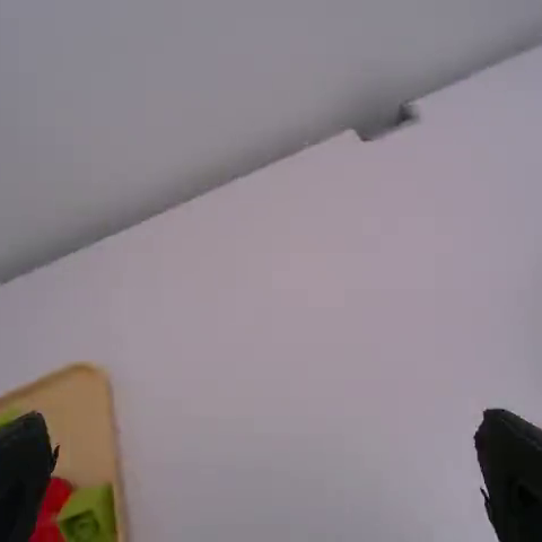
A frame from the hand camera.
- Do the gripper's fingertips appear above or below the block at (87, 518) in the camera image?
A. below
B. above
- B.
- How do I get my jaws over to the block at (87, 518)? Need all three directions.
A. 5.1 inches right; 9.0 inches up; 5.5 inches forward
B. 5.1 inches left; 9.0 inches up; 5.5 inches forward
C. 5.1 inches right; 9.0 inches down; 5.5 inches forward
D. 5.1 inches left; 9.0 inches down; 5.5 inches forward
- D.
